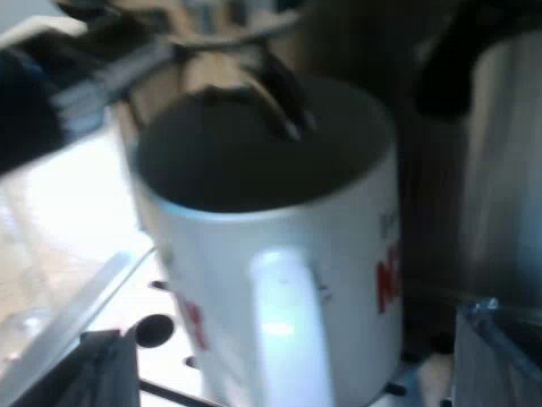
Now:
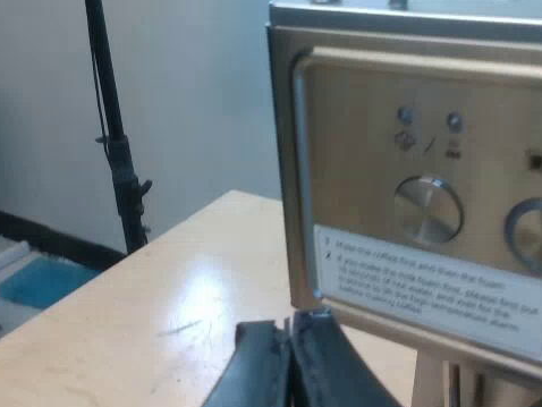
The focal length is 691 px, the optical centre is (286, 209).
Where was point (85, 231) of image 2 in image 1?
out of view
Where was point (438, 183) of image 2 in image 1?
out of view
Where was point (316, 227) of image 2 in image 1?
out of view
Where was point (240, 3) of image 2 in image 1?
out of view
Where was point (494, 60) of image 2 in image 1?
out of view
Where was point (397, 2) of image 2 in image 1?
out of view
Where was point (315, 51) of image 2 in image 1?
out of view
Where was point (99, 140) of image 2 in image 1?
out of view
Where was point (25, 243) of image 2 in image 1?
out of view
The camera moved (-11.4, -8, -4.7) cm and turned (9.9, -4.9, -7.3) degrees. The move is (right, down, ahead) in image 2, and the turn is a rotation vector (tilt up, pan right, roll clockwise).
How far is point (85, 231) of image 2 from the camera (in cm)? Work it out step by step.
Same point in image 1: out of view, so can't triangulate
Estimated depth: about 208.8 cm
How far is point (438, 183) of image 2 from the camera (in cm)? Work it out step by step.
Same point in image 1: out of view, so can't triangulate
Estimated depth: about 17.5 cm
